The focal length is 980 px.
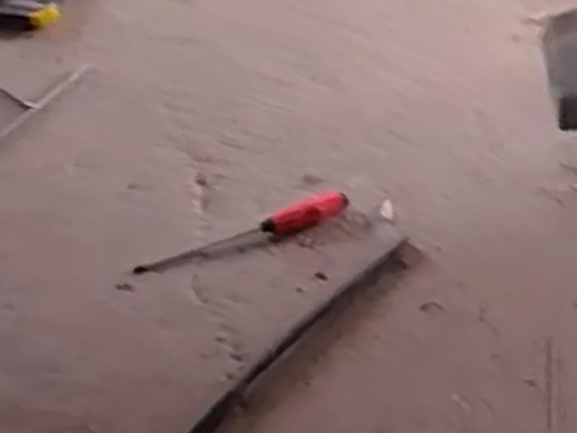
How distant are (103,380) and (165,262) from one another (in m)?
0.16

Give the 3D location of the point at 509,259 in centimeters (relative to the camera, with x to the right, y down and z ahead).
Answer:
(27.0, 5.2, 118.4)

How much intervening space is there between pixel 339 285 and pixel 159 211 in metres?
0.25

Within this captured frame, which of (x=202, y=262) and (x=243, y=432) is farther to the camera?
(x=202, y=262)

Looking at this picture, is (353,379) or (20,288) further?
(20,288)

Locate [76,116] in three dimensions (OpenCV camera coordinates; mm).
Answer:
(-279, -134, 1326)

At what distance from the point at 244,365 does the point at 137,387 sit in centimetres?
11.7

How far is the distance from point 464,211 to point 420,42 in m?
0.26

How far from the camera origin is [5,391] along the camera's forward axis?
111.3 centimetres

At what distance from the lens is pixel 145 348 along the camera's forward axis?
111.8 cm

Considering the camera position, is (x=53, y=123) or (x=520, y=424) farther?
(x=53, y=123)

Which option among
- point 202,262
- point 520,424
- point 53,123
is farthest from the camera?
point 53,123

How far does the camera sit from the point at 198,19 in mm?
1395

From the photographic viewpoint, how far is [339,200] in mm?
1198

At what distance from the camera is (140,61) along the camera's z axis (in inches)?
53.66

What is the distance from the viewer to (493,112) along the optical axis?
1269 millimetres

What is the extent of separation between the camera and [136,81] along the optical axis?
1340mm

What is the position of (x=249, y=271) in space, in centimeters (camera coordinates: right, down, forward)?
(-4.4, 6.4, 116.9)

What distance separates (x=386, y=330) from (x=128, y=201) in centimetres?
37.5

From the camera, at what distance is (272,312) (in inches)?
44.47

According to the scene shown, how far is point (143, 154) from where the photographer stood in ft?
4.16

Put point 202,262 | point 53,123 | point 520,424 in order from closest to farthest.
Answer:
point 520,424
point 202,262
point 53,123

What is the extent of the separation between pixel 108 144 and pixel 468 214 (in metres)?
0.47
